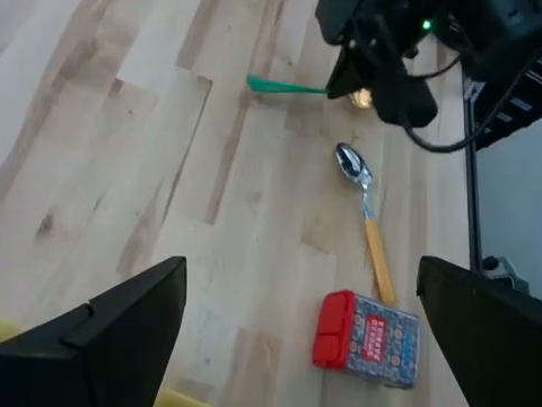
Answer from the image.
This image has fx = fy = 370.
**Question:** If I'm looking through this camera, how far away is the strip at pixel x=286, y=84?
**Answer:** about 42.0 cm

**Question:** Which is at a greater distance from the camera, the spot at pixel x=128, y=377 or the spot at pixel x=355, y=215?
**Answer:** the spot at pixel x=355, y=215

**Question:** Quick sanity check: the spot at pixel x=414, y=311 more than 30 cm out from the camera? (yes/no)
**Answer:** yes

